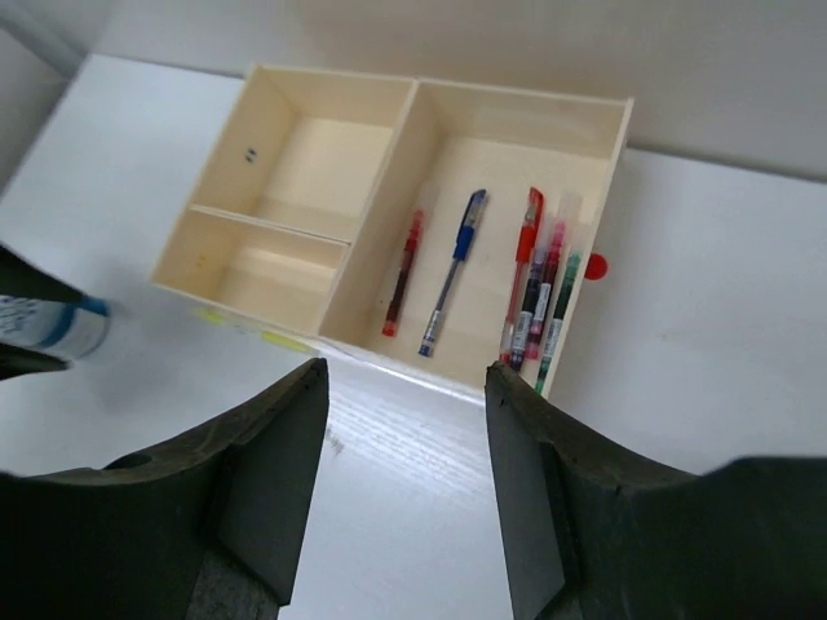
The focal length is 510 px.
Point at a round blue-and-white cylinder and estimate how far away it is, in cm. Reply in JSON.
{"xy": [52, 327], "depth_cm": 45.9}
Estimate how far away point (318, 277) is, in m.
0.46
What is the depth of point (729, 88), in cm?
32.2
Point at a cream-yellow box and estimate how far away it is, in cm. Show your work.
Location: (385, 194)
Edge pixels: (347, 343), (428, 79)
Size in the image = √((428 - 347)² + (343 - 79)²) = 276 px
True size ≈ 22.1 cm
Distance = focal length × true size / size in the image = 510 × 22.1 / 276 = 40.8 cm
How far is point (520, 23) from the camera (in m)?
0.34
